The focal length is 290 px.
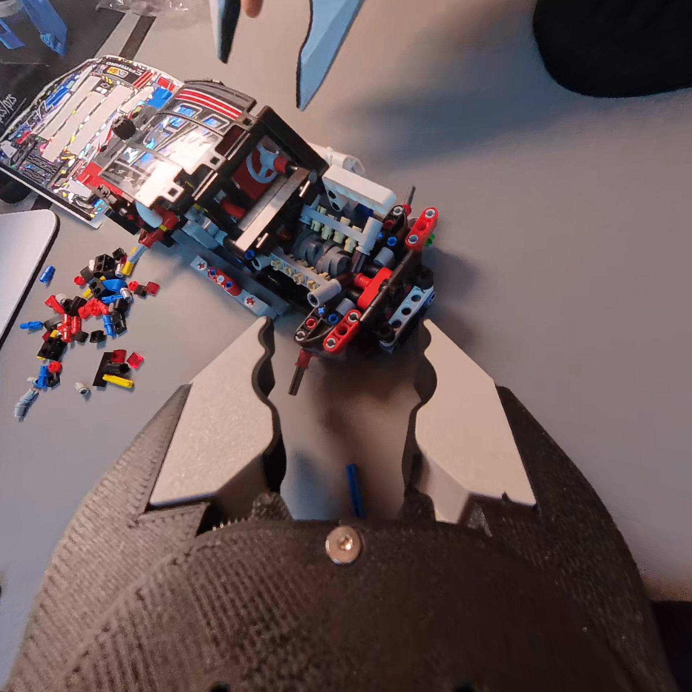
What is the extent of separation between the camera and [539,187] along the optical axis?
0.162m

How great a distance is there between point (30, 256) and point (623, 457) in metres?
0.437

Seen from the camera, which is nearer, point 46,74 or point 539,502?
point 539,502

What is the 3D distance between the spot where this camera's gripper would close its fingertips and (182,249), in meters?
0.152

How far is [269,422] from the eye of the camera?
7.8cm

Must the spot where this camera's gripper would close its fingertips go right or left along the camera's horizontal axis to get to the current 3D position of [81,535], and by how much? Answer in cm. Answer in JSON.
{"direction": "left", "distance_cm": 5.0}

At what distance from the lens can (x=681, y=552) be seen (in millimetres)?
104

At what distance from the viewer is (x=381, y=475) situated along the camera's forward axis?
13.7 cm

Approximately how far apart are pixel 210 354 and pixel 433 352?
0.141 meters

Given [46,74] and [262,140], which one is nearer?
[262,140]

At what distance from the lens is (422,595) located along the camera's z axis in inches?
1.74

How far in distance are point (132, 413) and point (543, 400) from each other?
231 millimetres

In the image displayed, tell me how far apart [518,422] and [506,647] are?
5.1 centimetres

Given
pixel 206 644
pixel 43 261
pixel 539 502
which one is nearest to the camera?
pixel 206 644

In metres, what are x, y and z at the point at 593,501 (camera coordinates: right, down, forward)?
(0.051, 0.032, 0.060)

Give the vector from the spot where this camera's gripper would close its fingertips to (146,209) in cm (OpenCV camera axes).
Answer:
(-9.5, -5.0, -1.5)

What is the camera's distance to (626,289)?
0.135 m

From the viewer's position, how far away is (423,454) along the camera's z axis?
0.070 metres

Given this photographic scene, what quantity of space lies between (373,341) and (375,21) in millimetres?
287

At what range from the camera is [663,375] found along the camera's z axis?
121 millimetres

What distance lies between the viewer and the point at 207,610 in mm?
43

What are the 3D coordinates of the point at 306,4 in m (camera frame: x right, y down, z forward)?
(-0.038, -0.329, 0.280)

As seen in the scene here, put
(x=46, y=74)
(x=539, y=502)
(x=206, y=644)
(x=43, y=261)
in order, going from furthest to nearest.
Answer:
(x=46, y=74) > (x=43, y=261) > (x=539, y=502) > (x=206, y=644)

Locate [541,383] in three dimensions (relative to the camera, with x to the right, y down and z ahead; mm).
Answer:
(89, 17, 132)

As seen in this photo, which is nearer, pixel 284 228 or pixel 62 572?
pixel 62 572

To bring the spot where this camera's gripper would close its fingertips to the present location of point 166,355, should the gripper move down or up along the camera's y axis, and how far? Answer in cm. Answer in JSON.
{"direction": "down", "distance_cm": 2.1}

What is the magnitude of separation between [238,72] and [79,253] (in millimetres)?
221
